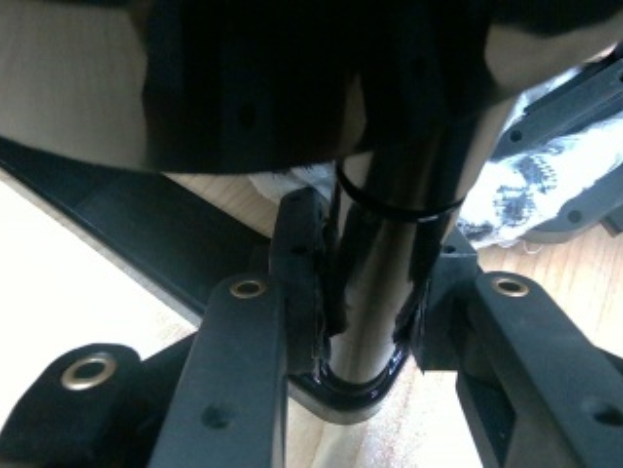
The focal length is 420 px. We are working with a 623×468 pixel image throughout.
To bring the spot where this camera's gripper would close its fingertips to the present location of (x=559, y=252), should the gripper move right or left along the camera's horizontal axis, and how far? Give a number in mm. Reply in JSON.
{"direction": "right", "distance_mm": 67}

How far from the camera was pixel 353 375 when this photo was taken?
0.090 meters

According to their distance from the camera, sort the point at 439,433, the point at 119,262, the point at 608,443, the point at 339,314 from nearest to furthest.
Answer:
the point at 608,443 < the point at 339,314 < the point at 439,433 < the point at 119,262

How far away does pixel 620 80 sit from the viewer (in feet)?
0.353

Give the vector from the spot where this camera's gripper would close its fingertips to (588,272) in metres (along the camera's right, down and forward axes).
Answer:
(0.075, 0.010, 0.020)

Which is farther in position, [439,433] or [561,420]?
[439,433]

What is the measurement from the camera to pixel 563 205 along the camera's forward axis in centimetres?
9.7

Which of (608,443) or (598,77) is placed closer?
(608,443)

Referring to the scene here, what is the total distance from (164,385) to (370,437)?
0.189 feet

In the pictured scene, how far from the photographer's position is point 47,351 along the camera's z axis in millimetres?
114

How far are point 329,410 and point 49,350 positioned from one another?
0.078 metres

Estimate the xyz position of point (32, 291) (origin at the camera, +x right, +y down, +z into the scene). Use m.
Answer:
(-0.081, 0.017, 0.124)

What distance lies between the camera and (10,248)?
0.434 feet

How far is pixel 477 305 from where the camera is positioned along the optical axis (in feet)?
0.240

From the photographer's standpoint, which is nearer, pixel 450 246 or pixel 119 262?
pixel 450 246

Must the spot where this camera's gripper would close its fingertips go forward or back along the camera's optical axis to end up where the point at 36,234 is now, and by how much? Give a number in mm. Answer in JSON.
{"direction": "forward", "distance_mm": 24}

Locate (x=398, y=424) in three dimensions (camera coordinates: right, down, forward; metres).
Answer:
(0.022, 0.047, 0.104)

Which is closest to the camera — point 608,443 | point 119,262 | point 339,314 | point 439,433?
point 608,443

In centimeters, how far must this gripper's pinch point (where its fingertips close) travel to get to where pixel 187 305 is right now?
5.1

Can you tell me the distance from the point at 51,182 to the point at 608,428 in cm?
15.6

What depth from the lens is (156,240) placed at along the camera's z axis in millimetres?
127

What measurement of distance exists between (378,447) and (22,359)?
9.5 cm

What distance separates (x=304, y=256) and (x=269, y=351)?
0.082ft

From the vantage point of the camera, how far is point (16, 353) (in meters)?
0.114

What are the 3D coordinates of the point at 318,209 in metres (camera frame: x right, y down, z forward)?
(0.002, -0.006, 0.096)

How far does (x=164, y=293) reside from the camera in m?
0.122

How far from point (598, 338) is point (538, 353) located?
0.261 feet
